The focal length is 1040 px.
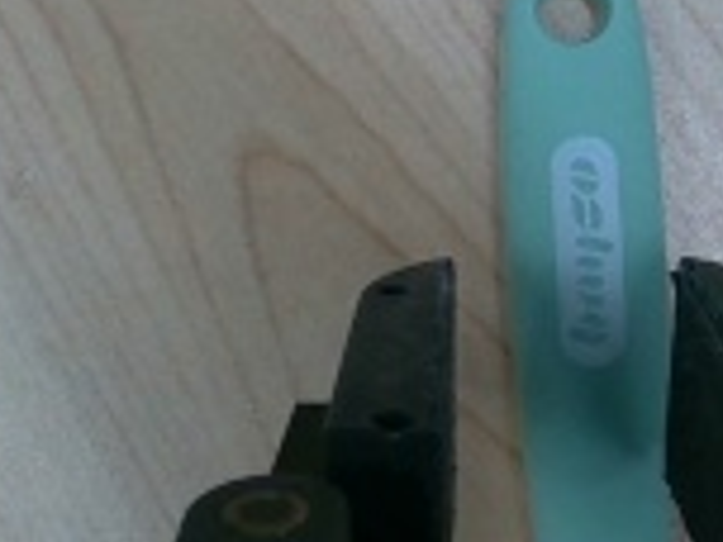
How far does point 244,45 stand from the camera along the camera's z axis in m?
0.120

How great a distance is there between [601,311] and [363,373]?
0.034m

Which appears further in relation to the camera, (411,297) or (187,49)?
(187,49)

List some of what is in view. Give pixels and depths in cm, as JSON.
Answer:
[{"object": "teal utensil handle", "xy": [582, 282], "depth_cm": 10.9}]

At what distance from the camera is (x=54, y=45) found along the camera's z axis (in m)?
0.122

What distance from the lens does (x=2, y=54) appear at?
0.402 ft

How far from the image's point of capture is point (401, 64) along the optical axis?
118 mm

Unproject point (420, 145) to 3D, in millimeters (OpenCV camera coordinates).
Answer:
(7, -14, 119)

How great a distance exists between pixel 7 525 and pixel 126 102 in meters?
0.052

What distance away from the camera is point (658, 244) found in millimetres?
114

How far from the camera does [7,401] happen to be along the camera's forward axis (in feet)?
0.414

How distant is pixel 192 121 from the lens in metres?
0.121

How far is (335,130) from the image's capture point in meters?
0.120

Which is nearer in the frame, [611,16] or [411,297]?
[411,297]

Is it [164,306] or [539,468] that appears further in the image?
[164,306]

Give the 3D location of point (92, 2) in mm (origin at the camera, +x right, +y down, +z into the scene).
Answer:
(-30, -30, 121)
